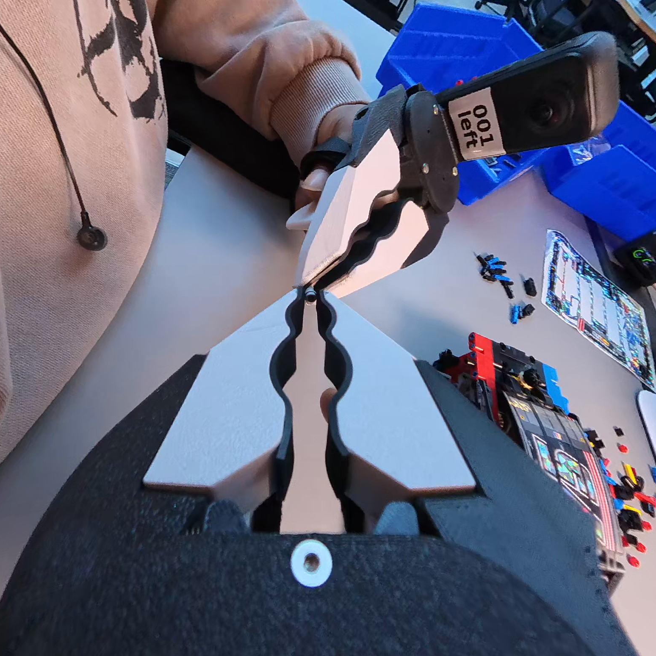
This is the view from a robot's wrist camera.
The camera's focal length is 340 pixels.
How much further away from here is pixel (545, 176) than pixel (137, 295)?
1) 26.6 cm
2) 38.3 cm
2) 38.3 cm
